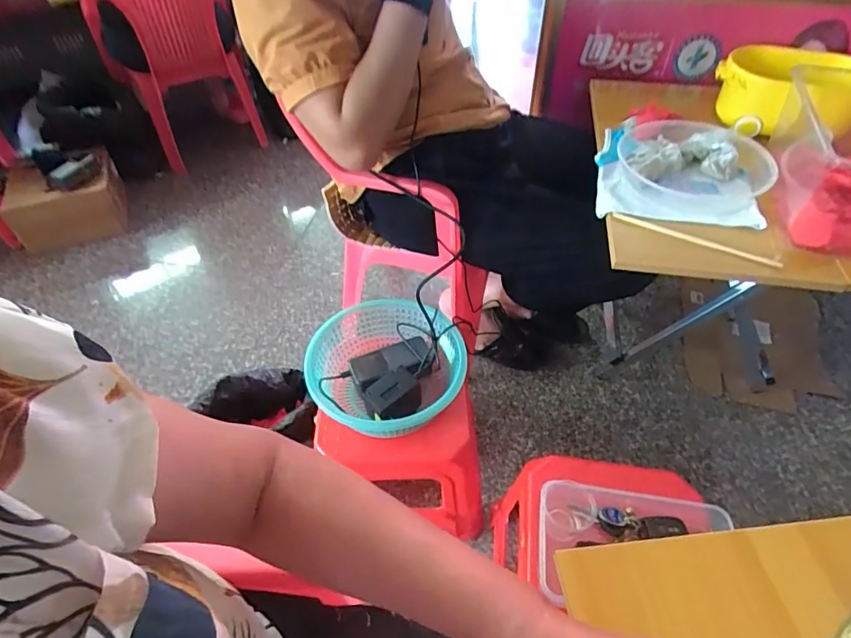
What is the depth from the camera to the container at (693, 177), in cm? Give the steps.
Opposite edges: (618, 155), (778, 169)
True size across the line of sight ~ 26.4 cm
Size in pixels = sqrt((778 - 618)**2 + (169 - 155)**2) = 161 px
Focal length ~ 480 px
Depth = focal length * true size / size in pixels = 480 * 26.4 / 161 = 78.7 cm
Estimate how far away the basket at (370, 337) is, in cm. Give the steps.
Opposite edges: (302, 367), (467, 367)
True size across the line of sight ~ 26.1 cm
Size in pixels = 467 - 302 = 165 px
Depth = focal length * true size / size in pixels = 480 * 26.1 / 165 = 75.9 cm
